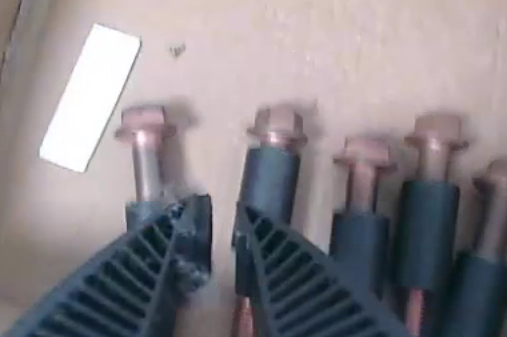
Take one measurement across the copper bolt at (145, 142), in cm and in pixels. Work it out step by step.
Actual span ≈ 3.1 cm
Endpoints: (145, 105), (145, 200)
Span in the image = 200 − 105 = 95 px
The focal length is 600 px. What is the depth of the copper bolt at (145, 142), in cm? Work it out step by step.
Distance from the camera = focal length × actual span / span in the image = 600 × 3.1 / 95 = 19.6 cm
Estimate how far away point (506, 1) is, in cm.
21.5
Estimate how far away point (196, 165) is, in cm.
20.2
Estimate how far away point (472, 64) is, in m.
0.21
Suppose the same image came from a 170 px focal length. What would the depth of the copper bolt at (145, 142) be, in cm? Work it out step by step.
Distance from the camera = focal length × actual span / span in the image = 170 × 3.1 / 95 = 5.5 cm
